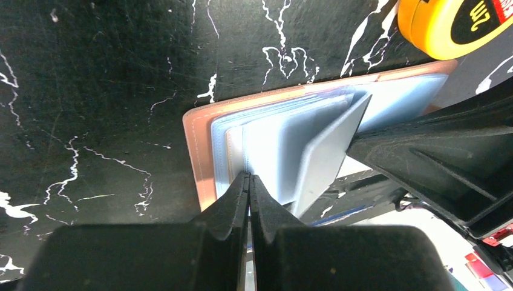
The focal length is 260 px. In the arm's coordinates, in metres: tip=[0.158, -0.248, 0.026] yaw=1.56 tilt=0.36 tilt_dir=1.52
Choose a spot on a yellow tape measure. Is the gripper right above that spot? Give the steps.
Yellow tape measure: pixel (447, 26)
Spot straight below the gripper: (240, 161)
Gap right in the picture ≈ 0.078 m
Gap up in the picture ≈ 0.080 m
Picture right, in the arm's axes = (cos(yaw), sin(yaw)) = (cos(1.56), sin(1.56)) = (0.011, 1.000)
Picture up, in the arm's axes = (-sin(yaw), cos(yaw)) = (-1.000, 0.011)
Move = gap right × picture right + gap up × picture up = 0.078 × (0.011, 1.000) + 0.080 × (-1.000, 0.011) = (-0.079, 0.079) m
Goal = tip + move = (0.158, -0.248) + (-0.079, 0.079) = (0.079, -0.169) m
Length of the move = √((-0.079)² + 0.079²) = 0.112 m
Lined up (within 0.02 m)? 0.112 ≥ 0.02, so no
